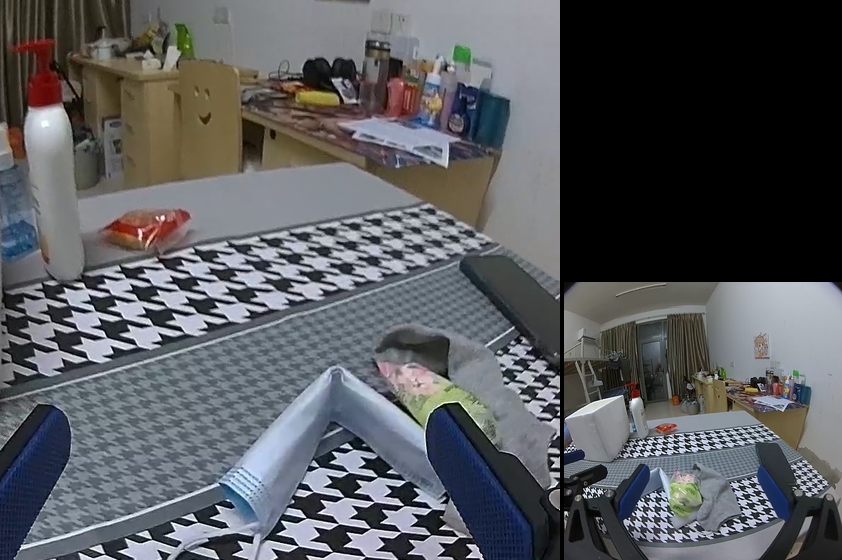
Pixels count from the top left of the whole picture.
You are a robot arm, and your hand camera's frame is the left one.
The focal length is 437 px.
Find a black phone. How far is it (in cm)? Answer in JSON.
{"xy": [524, 308], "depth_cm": 34.0}
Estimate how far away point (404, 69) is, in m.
1.127
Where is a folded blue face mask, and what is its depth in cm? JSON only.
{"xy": [315, 436], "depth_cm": 21.4}
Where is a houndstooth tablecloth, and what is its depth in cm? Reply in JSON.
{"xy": [216, 298], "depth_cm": 34.7}
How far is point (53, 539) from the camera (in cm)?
16.9
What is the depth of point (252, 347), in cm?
30.1
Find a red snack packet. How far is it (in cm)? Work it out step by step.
Position in the image: (148, 227)
Opposite edges: (101, 233), (184, 228)
Span in the image = sqrt((184 - 101)^2 + (233 - 228)^2) = 83 px
Physical span ≈ 8.1 cm
Depth = focal length * physical span / span in the image = 437 * 8.1 / 83 = 42.6 cm
